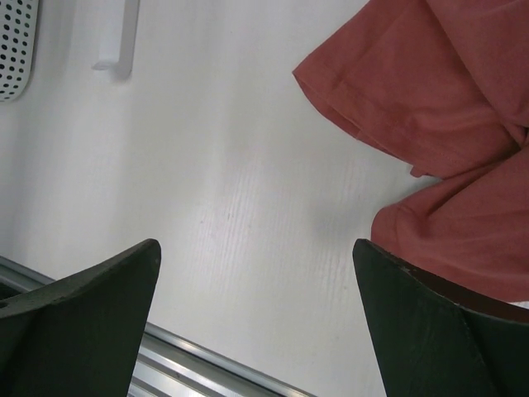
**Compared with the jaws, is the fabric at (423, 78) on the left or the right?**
right

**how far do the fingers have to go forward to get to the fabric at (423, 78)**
0.140 m

